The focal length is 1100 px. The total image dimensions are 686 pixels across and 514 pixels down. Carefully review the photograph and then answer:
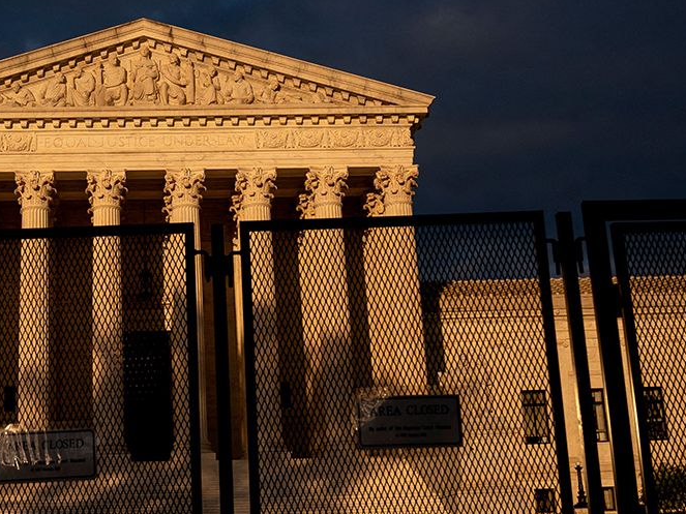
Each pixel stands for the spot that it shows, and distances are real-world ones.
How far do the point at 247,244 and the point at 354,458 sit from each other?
131 inches

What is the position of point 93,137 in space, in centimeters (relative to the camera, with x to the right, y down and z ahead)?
(-886, -426, 3832)

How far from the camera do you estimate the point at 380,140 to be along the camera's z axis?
4024cm

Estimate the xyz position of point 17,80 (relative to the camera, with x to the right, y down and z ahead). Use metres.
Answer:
(-11.69, -6.35, 38.16)

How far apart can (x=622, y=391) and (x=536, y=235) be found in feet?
4.14

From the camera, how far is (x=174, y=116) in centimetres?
3877

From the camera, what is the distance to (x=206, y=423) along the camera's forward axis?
34.3m

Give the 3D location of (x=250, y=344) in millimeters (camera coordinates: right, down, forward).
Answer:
(-609, 575, 7271)

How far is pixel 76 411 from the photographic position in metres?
36.2

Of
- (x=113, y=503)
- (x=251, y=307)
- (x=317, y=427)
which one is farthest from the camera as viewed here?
(x=317, y=427)

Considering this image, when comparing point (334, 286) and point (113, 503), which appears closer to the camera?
point (334, 286)

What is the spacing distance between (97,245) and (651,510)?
32.4 m

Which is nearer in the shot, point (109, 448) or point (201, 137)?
point (109, 448)

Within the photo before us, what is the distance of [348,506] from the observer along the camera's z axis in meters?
9.07

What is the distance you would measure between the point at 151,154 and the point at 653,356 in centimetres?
3132

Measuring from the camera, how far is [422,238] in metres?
8.71

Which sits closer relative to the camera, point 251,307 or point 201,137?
point 251,307

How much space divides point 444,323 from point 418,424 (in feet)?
7.18

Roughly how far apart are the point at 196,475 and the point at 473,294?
7.48 metres

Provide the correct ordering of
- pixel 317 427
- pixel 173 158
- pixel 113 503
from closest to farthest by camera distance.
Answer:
pixel 113 503 < pixel 317 427 < pixel 173 158

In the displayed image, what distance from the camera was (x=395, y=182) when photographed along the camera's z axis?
40066 millimetres

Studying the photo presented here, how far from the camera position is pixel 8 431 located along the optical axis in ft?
26.8

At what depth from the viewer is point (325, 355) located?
1031cm
